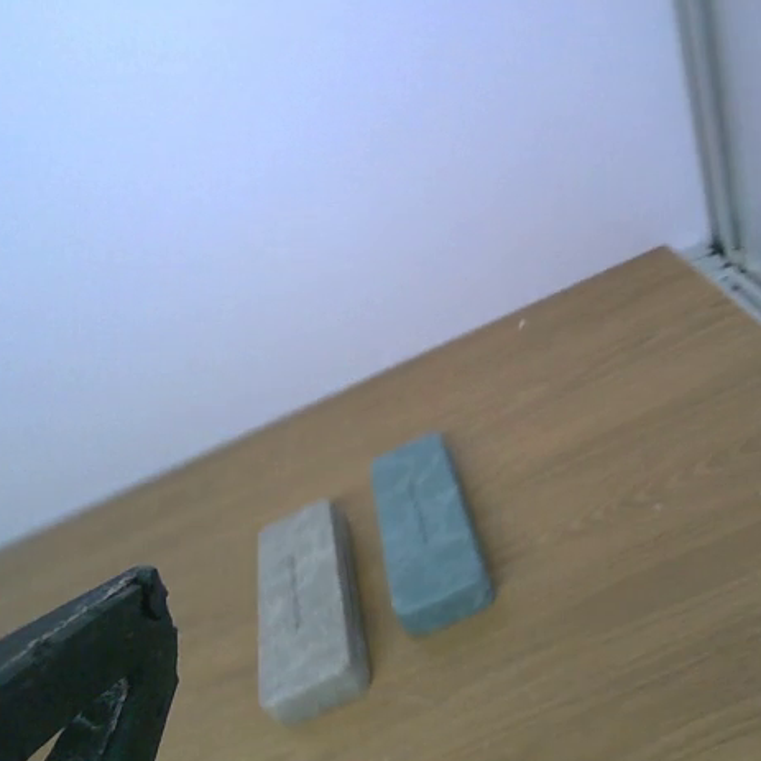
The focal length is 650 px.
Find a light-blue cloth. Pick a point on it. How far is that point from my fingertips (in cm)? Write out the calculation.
Where the fingertips would meet: pixel (480, 601), depth ≈ 9.6 cm
Light-blue cloth: pixel (439, 584), depth ≈ 41.7 cm
Ahead = object depth - fingertip depth = 41.7 - 9.6 = 32.1 cm
Right of the fingertips ≈ -2.5 cm
Down from the fingertips ≈ 9.9 cm
Total distance = √(ahead² + right² + down²) = √(32.1² + (-2.5)² + 9.9²) = 33.7 cm
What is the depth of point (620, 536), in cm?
43.7
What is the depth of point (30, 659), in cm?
6.6
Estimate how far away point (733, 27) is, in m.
0.52
